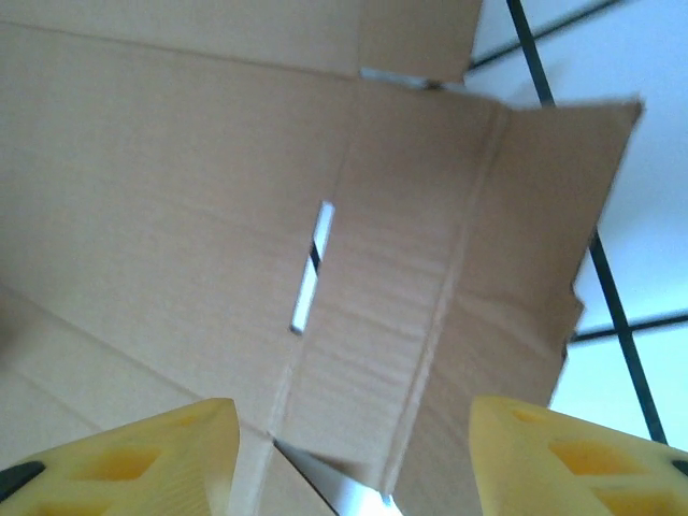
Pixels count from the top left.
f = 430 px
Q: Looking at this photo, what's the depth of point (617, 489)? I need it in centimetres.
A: 5.7 cm
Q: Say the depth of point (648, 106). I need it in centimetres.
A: 12.9 cm
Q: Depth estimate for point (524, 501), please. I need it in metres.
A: 0.066 m
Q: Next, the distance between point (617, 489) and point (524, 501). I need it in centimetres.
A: 1.5 cm
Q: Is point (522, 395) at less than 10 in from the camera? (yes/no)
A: Yes
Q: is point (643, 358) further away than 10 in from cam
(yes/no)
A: No
